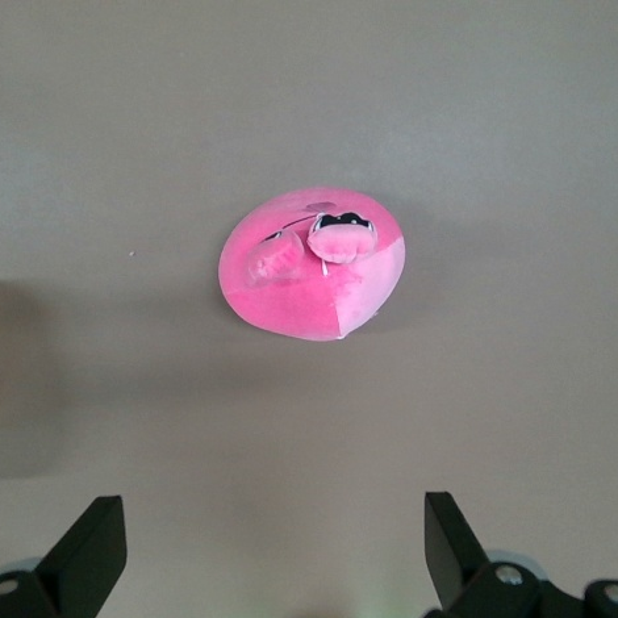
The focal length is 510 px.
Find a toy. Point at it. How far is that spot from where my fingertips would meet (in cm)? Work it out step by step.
Where the fingertips would meet: at (276, 503), depth: about 16.4 cm
Toy: at (310, 266), depth: about 43.3 cm
Forward = object depth - fingertip depth = 43.3 - 16.4 = 26.9 cm
Right of the fingertips: about 1.2 cm
Down from the fingertips: about -10.3 cm
Straight-line distance = sqrt(forward^2 + right^2 + down^2) = sqrt(26.9^2 + 1.2^2 + (-10.3)^2) = 28.8 cm
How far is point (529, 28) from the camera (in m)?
0.527
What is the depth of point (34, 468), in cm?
65.7
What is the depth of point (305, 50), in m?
0.540
